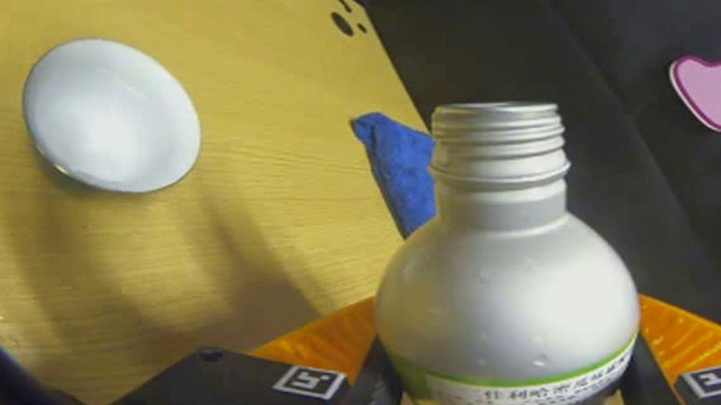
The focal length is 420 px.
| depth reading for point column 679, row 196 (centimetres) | 39.3 |
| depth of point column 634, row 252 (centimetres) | 43.9 |
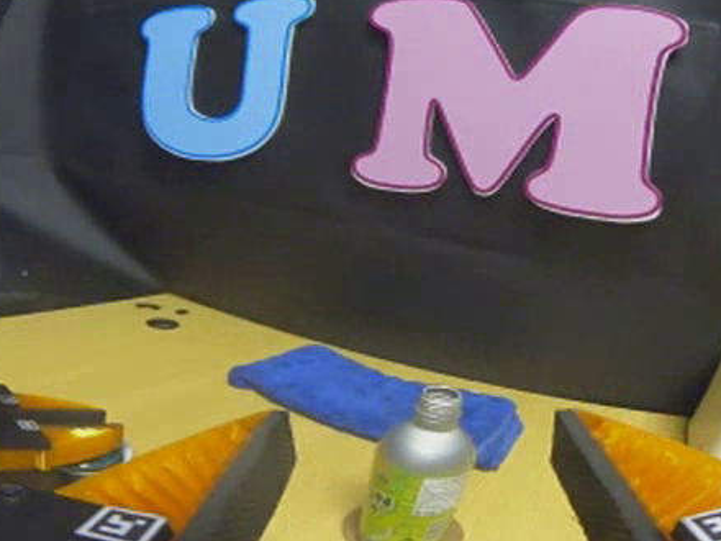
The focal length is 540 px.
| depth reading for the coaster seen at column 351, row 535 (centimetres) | 40.1 |
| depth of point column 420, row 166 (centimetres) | 64.1 |
